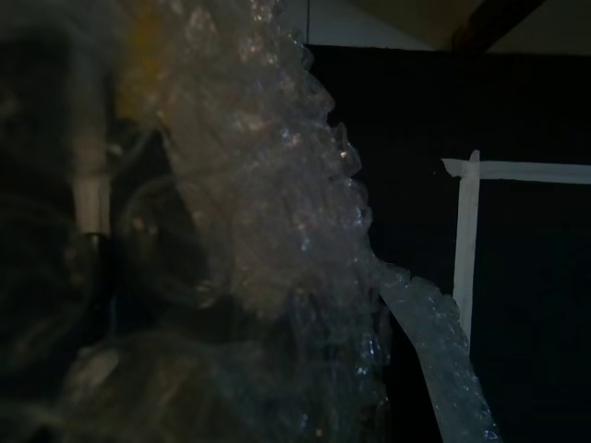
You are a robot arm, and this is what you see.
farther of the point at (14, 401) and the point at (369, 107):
the point at (369, 107)
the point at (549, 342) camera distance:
62.4 cm
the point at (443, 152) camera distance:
60.6 cm
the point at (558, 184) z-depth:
62.8 cm
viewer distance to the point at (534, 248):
62.7 cm
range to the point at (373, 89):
60.4 cm
